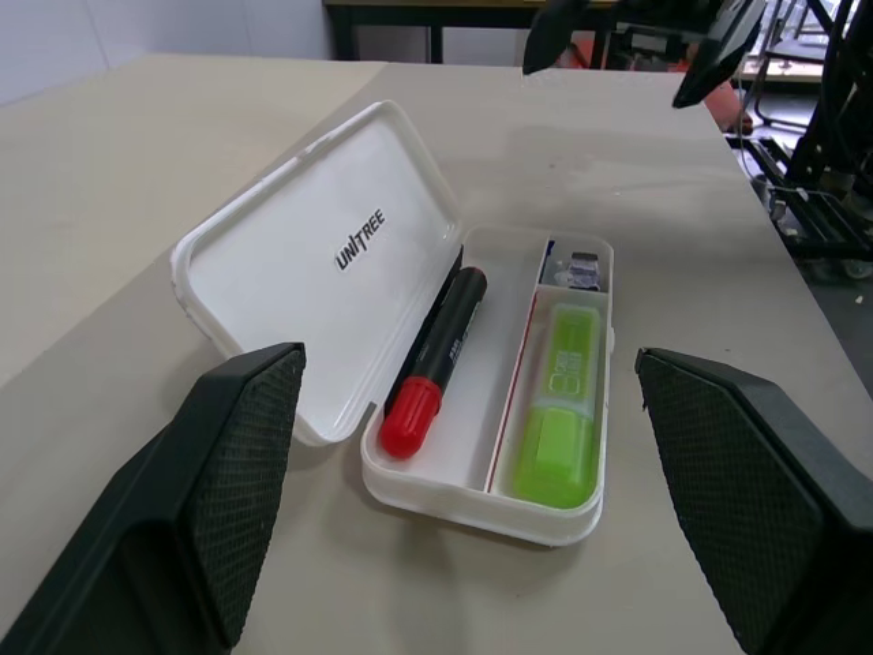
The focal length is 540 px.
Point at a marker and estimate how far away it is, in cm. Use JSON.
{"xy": [404, 429], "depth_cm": 19.9}
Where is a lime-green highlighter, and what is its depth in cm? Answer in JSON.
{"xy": [553, 471], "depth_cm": 17.8}
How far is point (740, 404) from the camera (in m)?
0.07
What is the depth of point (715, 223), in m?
0.35
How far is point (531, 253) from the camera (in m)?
0.32
